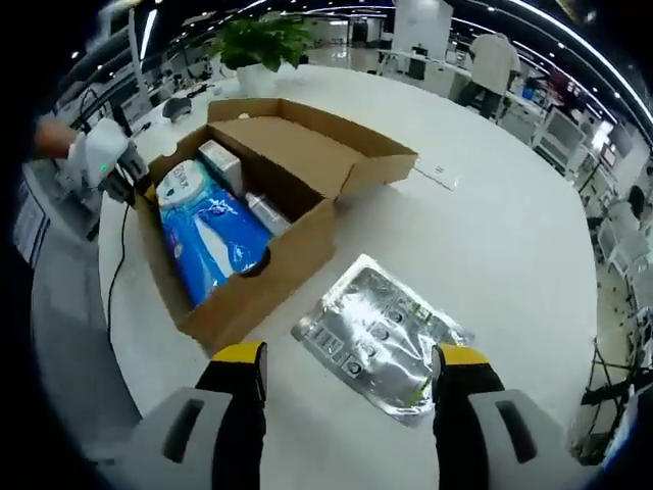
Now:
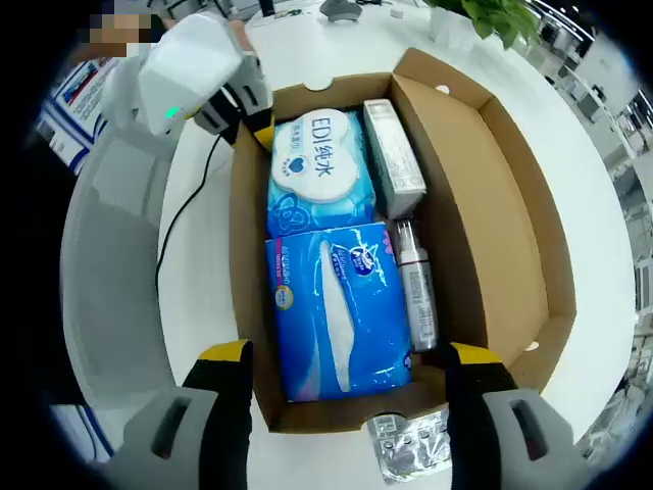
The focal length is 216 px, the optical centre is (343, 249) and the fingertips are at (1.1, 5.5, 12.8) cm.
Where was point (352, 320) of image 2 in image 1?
[221, 238]
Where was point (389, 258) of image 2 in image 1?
[234, 202]
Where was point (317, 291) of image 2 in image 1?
[196, 236]
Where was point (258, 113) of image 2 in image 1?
[143, 178]
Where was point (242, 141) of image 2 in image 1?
[138, 201]
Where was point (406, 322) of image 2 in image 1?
[266, 230]
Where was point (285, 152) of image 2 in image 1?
[163, 191]
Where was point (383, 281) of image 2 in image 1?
[234, 213]
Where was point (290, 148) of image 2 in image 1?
[165, 188]
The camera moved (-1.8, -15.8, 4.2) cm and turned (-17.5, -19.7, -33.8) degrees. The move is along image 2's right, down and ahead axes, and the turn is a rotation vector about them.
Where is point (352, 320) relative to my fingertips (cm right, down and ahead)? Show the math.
Same point in image 1: (221, 238)
Lens distortion: noticeable, but triangulation still works here
Without the rotation = (221, 238) rotated by (17.5, 19.7, 33.8) degrees = (340, 131)
Shift in y = 131 − 320 = -189 px
Pixels from centre = 131 − 249 = -118 px
Depth = (focal length × move down − pixels from centre × move ahead) ÷ shift = (216 × (-15.8) − (-118) × 4.2) ÷ (-189) = (-3412.8 − (-495.6)) ÷ (-189) = -2917.2 ÷ (-189) = 15.4 cm
Right of the camera = (x − centre x) × depth ÷ focal length = (352 − 343) × 15.4 ÷ 216 = 0.6 cm
Down from the camera = (y − centre y) × depth ÷ focal length = (320 − 249) × 15.4 ÷ 216 = 5.1 cm
Offset = (right, down, depth) − fingertips = (0.6, 5.1, 15.4) − (1.1, 5.5, 12.8) = (-0.5, -0.4, 2.6) cm
Between the fingers? no
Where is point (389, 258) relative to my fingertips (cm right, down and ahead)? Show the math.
Same point in image 1: (234, 202)
Lens distortion: too large to triangulate
Estimated depth ≈ 15.8 cm
Right of the camera = (x − centre x) × depth ÷ focal length = (389 − 343) × 15.8 ÷ 216 = 3.4 cm
Down from the camera = (y − centre y) × depth ÷ focal length = (258 − 249) × 15.8 ÷ 216 = 0.7 cm
Offset = (right, down, depth) − fingertips = (3.4, 0.7, 15.8) − (1.1, 5.5, 12.8) = (2.3, -4.8, 3.0) cm
Between the fingers? no
